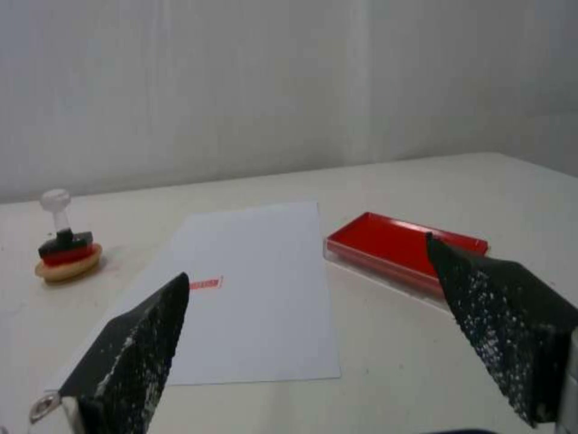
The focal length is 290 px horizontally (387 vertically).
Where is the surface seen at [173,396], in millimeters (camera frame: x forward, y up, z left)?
(183, -84, 73)

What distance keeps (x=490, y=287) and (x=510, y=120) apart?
64.7 cm

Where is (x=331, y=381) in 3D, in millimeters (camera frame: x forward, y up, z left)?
(180, -75, -26)

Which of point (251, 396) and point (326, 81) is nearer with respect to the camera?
point (251, 396)

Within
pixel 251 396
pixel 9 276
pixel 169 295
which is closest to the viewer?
pixel 169 295

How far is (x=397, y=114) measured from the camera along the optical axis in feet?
1.900

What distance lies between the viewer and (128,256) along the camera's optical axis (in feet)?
1.130

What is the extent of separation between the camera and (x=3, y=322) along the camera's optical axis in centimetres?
25.8

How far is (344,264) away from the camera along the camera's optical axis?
0.281m

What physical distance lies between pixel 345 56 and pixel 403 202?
26.9 centimetres

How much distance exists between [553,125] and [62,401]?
2.591 feet

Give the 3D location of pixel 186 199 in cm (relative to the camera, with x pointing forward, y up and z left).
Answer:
(50.5, 2.4, 17.8)

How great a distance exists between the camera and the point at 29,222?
487 millimetres

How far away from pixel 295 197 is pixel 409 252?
0.223 m

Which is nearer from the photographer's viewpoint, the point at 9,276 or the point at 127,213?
the point at 9,276

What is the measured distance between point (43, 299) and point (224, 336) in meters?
0.201

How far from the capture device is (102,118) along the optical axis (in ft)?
1.951

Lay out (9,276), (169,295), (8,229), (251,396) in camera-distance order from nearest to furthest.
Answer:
(169,295) → (251,396) → (9,276) → (8,229)

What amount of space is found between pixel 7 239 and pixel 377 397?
537mm

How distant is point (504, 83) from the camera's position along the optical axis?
56.0 cm

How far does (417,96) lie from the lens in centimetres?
57.0

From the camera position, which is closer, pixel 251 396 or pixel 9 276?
pixel 251 396

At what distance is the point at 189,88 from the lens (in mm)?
576
